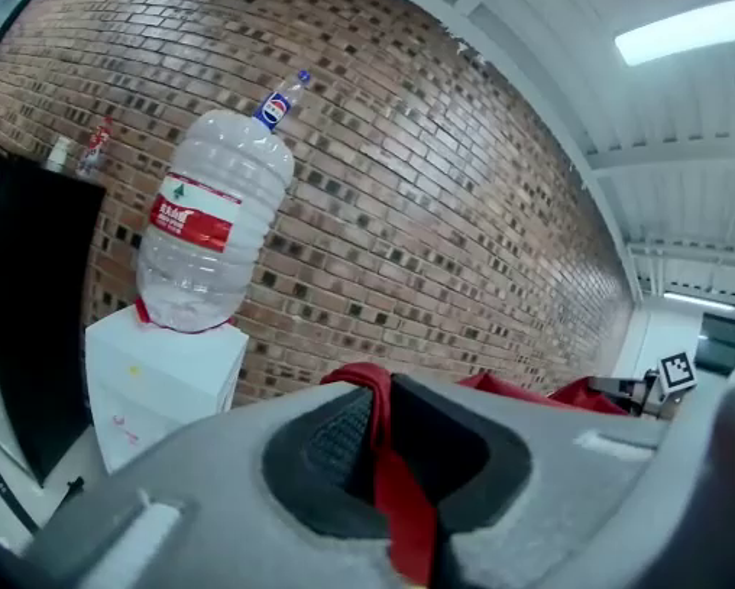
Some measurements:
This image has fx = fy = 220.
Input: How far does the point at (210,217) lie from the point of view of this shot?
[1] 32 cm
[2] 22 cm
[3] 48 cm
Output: 1
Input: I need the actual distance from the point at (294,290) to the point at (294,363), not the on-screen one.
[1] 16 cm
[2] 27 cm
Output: 2
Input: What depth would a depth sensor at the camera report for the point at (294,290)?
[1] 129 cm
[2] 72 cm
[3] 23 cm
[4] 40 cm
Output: 2
